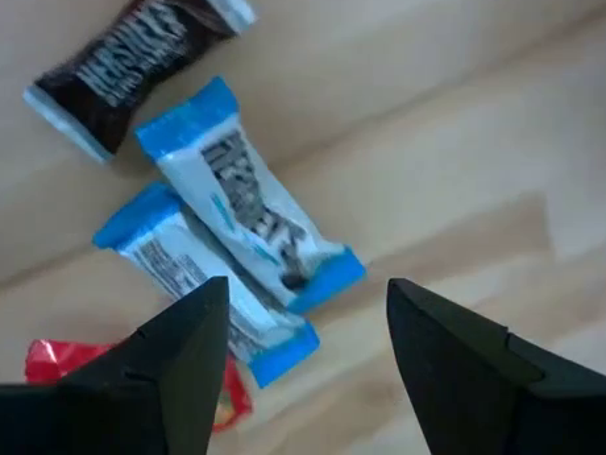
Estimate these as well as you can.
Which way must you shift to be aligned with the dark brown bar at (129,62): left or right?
It's left for the dark brown bar at (129,62).

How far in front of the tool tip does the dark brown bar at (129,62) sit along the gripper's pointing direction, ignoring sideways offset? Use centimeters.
Approximately 3.8 centimeters.

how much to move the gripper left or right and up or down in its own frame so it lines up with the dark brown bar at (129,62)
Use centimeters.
Shift 5.2 centimeters to the left and 5.7 centimeters up.

